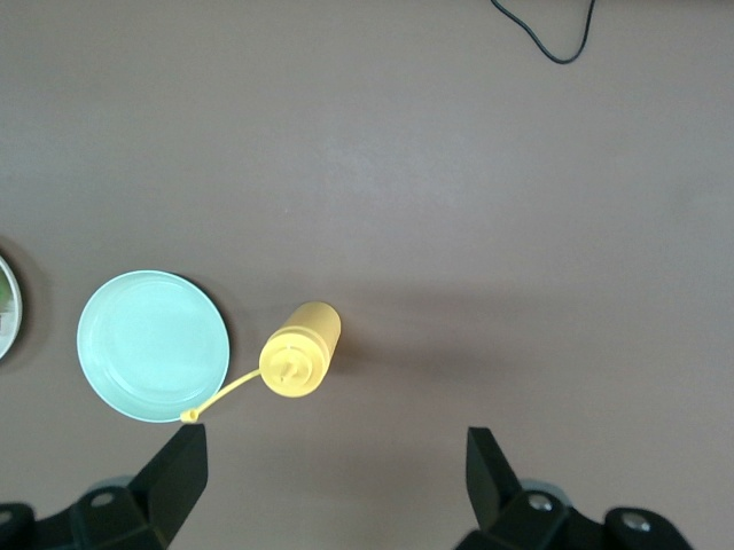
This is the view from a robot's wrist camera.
How far from the camera would you say the point at (80, 37) is? -> 542 mm
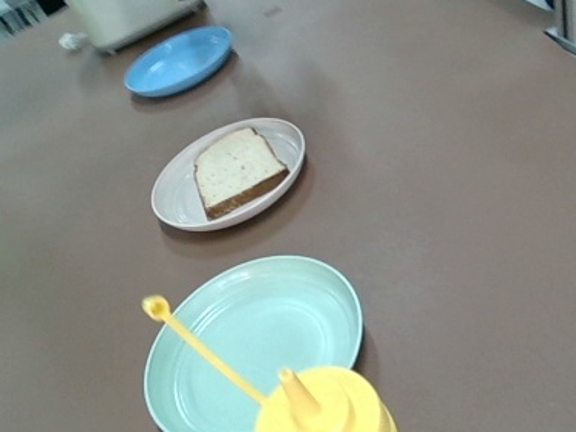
How far from the camera would you say the point at (474, 204) is? -> 562 mm
